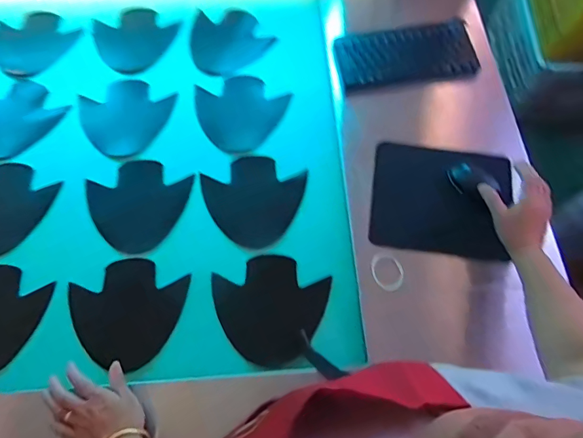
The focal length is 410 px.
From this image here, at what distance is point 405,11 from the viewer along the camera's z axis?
3.722 feet

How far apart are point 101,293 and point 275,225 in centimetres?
32.2

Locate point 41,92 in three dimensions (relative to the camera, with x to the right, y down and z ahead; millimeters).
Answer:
(-537, -271, 876)

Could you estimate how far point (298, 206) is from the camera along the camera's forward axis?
0.762 metres

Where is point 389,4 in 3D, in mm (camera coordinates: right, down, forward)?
(272, -595, 1135)

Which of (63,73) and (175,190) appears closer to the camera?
(175,190)

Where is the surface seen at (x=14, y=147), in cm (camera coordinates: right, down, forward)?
(-56.2, -14.4, 82.7)

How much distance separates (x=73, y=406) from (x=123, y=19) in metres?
0.817

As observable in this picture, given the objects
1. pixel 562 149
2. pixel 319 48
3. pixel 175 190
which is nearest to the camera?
pixel 175 190

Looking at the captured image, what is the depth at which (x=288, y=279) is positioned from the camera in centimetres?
71.0

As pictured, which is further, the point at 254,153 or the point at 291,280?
the point at 254,153

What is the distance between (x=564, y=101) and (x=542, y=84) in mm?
113

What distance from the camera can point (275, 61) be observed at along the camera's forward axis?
88.7cm

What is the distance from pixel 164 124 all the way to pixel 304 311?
1.553 ft

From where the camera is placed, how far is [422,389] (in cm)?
31.2

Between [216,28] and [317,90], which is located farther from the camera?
[216,28]

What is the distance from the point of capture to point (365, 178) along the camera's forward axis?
0.760 metres

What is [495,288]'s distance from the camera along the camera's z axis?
2.313 ft

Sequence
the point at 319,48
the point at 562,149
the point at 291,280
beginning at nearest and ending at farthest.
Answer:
the point at 291,280
the point at 319,48
the point at 562,149

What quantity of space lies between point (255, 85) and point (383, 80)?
10.51 inches

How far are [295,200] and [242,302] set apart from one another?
0.213 meters

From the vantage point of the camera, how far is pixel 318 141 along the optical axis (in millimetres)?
791

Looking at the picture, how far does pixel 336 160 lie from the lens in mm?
768
